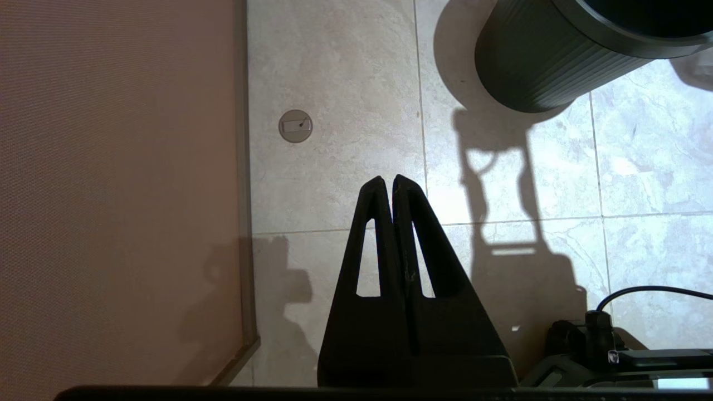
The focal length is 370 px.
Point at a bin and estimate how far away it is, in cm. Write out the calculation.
Position in the image: (534, 61)
Edge pixels: (474, 56), (685, 56)
Size in pixels = 685 - 474 = 211 px
Real size ≈ 29.6 cm
Depth = focal length * real size / size in pixels = 370 * 29.6 / 211 = 51.9 cm
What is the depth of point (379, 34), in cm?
64.9
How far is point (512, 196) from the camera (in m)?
0.63
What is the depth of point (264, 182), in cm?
62.3
